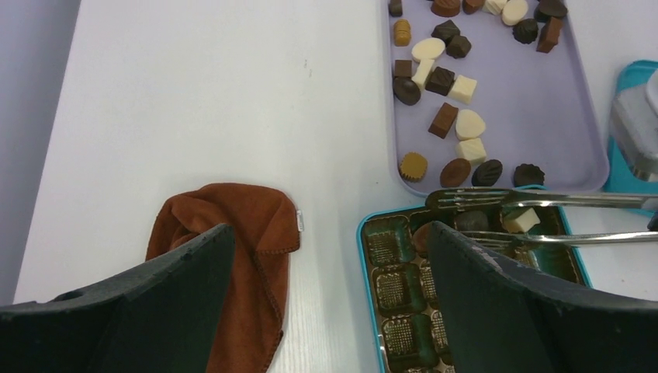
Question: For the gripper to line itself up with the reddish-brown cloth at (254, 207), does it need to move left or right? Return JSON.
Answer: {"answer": "left"}

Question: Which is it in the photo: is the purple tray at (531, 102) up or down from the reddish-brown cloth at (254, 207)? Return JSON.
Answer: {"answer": "up"}

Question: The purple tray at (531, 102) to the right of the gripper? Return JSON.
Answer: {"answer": true}

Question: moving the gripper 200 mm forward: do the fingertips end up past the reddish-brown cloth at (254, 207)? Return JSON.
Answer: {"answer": true}

